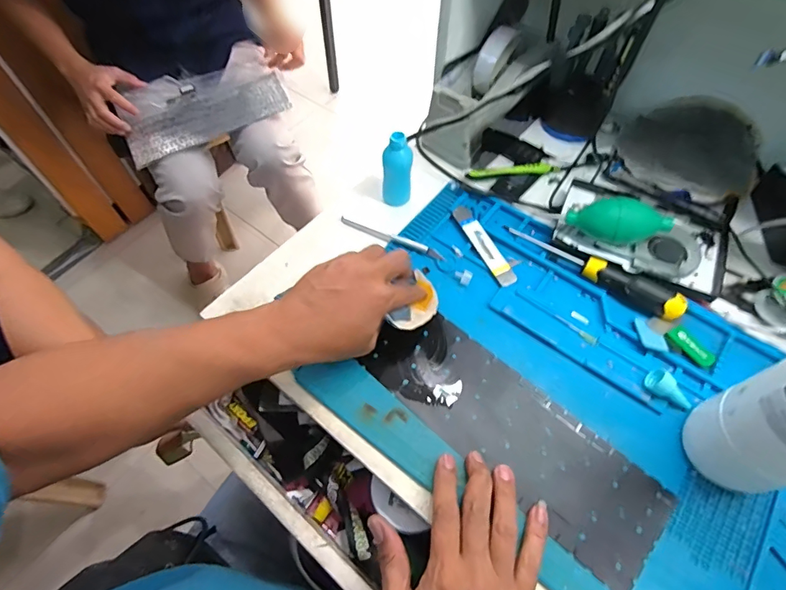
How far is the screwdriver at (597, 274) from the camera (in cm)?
48.2
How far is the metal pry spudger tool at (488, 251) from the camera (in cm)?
51.3
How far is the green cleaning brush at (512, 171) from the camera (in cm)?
56.8
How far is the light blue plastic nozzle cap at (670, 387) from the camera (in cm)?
41.4
